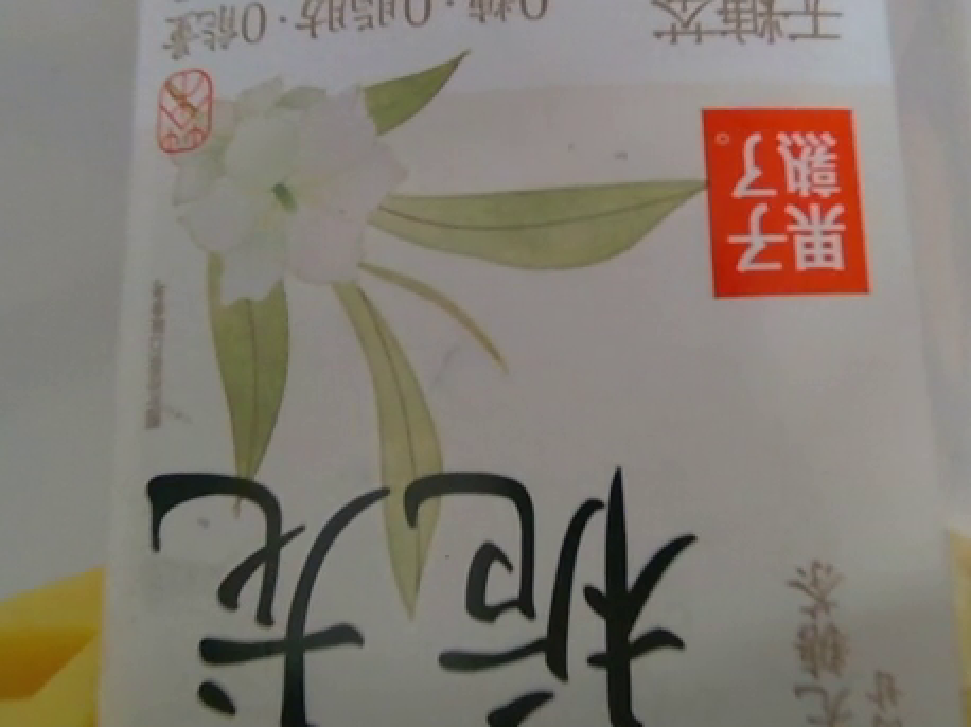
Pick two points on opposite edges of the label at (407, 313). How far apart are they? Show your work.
True span ≈ 5.4 cm
Edge pixels: (126, 313), (916, 313)
Span in the image = 916 - 126 = 790 px
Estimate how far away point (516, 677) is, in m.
0.050
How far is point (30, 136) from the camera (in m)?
0.124
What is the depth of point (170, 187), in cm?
5.8
